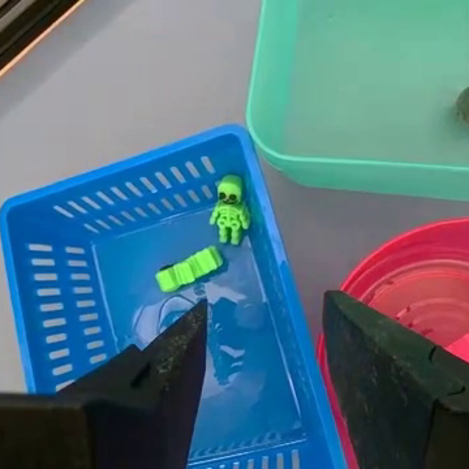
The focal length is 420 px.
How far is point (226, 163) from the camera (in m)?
0.185
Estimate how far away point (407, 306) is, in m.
0.195
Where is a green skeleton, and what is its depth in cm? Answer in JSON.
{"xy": [231, 215], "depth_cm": 19.8}
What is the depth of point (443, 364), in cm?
6.8
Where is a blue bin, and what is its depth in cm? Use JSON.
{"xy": [112, 223], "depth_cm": 21.7}
